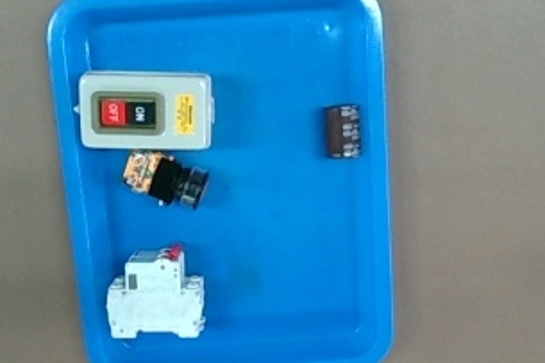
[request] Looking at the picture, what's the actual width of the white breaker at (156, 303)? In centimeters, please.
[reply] around 8.0 cm
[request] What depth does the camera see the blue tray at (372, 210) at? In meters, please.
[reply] around 0.577 m
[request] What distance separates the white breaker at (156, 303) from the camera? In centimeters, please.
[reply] around 58.0 cm
